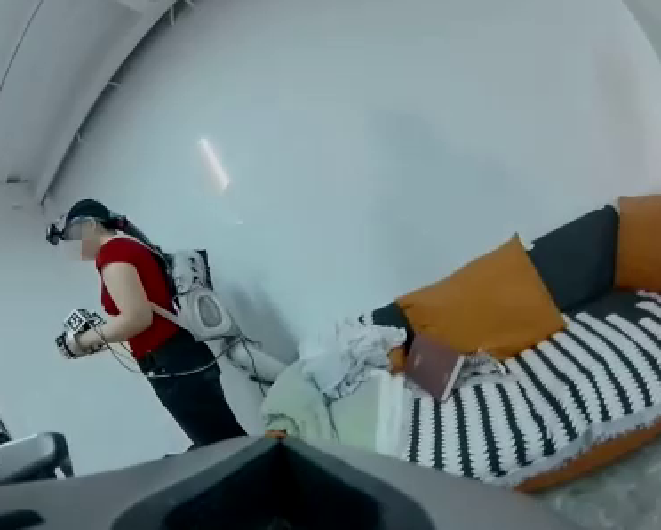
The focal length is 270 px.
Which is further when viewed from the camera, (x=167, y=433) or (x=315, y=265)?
(x=167, y=433)

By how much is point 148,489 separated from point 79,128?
235.5cm

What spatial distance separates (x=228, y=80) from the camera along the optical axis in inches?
44.39

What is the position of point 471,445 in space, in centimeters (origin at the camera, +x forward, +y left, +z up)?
(53.6, -35.8, -41.6)

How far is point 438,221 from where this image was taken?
104.9cm

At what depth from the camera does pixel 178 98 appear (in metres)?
1.192

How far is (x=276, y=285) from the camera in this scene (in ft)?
4.043

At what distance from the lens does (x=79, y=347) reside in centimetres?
62.7

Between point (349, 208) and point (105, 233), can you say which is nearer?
point (105, 233)

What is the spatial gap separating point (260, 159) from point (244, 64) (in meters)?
0.487

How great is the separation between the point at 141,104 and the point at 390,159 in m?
1.438

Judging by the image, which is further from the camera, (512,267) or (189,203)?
(189,203)

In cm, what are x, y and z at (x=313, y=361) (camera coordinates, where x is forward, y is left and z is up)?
(91.0, 5.4, -34.4)

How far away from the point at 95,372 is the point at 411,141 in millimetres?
2472

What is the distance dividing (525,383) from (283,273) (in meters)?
1.006

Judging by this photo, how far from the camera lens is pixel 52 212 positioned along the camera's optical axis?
153.7cm

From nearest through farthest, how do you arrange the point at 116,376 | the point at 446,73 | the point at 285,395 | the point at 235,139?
the point at 285,395 < the point at 446,73 < the point at 235,139 < the point at 116,376

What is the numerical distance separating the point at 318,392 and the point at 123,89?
2035 millimetres

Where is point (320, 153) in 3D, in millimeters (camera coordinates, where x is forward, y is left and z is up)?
(1103, 32, 466)

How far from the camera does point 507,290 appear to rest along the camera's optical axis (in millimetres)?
847

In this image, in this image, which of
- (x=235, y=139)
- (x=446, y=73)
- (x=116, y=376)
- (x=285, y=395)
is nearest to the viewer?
(x=285, y=395)

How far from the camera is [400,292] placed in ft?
3.684

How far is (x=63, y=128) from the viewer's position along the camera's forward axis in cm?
119.4
